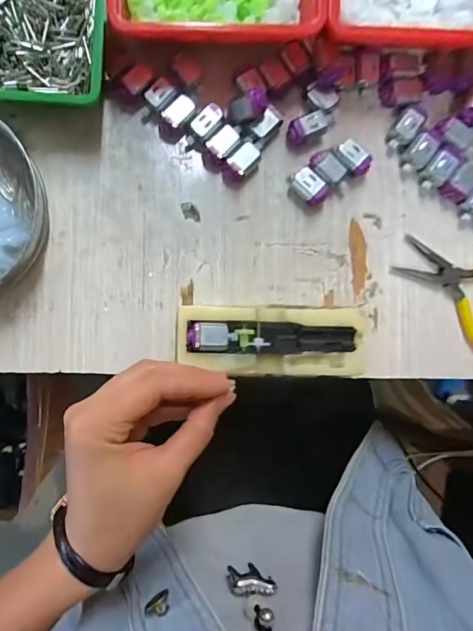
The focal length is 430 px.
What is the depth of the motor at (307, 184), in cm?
32.7
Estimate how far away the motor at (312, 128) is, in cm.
32.8
